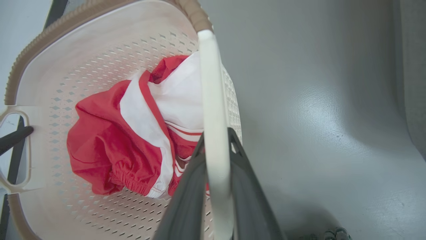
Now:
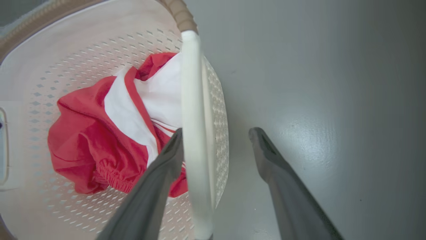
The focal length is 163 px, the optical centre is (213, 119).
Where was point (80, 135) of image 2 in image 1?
moved
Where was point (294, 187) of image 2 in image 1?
on the gripper
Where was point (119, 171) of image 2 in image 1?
moved
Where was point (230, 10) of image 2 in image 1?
out of view
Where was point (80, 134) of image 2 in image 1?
moved
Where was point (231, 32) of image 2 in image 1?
out of view
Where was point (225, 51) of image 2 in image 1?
out of view
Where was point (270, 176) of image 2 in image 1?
on the gripper
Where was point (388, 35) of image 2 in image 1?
out of view
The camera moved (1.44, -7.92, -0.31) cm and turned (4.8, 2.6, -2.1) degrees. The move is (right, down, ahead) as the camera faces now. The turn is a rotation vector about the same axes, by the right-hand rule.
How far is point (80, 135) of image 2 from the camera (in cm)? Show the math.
In image 1: it moved, so can't triangulate
Depth by eye ≈ 19.8 cm
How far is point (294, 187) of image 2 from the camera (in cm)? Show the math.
In image 1: it moves with the camera, so can't triangulate
Depth by eye ≈ 6.9 cm
